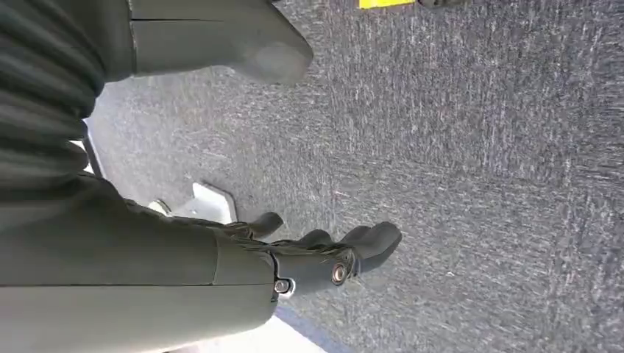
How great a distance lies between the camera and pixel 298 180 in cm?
100.5

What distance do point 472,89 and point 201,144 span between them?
106.8cm

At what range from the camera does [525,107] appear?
53.4 cm

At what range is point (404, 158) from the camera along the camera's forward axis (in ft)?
2.39

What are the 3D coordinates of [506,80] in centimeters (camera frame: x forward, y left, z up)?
(53.8, -33.1, 16.8)

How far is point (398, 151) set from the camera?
73.1 centimetres

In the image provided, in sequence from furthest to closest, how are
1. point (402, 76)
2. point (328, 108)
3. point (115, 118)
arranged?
point (115, 118) → point (328, 108) → point (402, 76)

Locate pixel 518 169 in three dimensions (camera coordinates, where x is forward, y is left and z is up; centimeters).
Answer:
(57.7, -37.6, 1.7)

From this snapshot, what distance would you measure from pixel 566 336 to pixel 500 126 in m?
0.44

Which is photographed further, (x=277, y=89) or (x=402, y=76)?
(x=277, y=89)

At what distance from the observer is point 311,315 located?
124.4 centimetres

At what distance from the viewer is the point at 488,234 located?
2.167ft

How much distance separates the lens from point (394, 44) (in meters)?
0.65

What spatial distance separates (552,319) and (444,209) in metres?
0.30

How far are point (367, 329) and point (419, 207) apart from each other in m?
0.53

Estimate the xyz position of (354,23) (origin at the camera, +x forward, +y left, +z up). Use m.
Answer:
(0.688, -0.090, 0.336)

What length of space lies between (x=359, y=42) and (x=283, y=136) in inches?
14.89

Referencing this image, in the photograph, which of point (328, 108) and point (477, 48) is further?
point (328, 108)

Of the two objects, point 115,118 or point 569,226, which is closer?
point 569,226

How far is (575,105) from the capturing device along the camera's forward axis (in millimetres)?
490

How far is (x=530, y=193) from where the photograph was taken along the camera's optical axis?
1.895ft

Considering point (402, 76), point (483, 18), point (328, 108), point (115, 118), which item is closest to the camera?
point (483, 18)

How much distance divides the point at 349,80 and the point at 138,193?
196.1 centimetres
